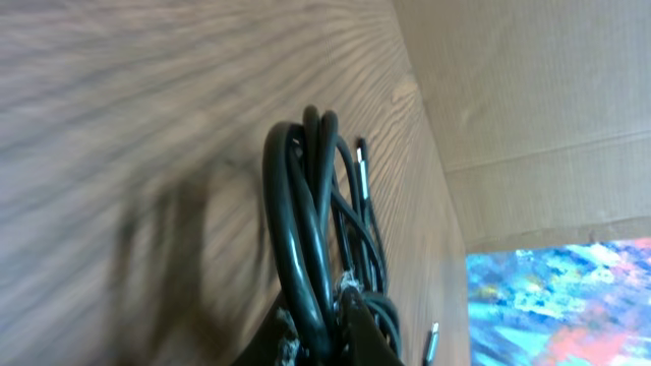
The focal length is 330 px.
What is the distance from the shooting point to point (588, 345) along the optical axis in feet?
2.56

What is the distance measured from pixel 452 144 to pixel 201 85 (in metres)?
0.62

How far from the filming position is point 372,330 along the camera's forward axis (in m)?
0.07

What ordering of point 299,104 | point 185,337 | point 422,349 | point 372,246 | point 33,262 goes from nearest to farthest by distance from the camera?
point 33,262 < point 185,337 < point 372,246 < point 299,104 < point 422,349

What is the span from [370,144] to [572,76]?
0.48 m

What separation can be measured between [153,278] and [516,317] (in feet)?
3.07

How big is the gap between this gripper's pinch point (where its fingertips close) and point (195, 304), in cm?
4.1

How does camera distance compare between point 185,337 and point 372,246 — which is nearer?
point 185,337

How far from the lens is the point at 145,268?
0.301 feet

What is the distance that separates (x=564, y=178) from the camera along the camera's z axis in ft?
2.06

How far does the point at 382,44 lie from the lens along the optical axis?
436mm

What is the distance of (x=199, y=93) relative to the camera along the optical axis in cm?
12.4

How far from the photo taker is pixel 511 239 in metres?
0.71

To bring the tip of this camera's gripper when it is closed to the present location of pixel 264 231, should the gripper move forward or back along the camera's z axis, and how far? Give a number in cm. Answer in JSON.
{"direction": "forward", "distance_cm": 4.5}

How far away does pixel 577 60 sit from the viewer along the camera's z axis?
541mm

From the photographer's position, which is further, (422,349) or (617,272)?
(617,272)

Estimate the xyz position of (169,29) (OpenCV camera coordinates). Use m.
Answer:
(-0.056, -0.055, 0.116)

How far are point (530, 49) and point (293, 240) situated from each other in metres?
0.64

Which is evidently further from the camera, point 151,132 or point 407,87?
point 407,87

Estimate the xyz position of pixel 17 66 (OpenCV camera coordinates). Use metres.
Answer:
(-0.071, -0.027, 0.075)

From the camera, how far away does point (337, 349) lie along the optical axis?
7.7cm

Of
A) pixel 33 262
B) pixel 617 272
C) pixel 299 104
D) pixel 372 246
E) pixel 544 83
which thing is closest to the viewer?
pixel 33 262

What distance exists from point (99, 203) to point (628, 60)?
721mm

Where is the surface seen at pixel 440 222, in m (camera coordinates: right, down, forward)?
(0.187, 0.063, 0.540)

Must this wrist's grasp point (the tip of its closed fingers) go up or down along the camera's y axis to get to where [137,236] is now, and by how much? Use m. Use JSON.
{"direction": "up", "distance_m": 0.019}

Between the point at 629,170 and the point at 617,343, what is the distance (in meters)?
0.44

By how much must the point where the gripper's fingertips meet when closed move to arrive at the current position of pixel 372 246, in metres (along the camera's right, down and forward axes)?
(0.025, -0.002, 0.074)
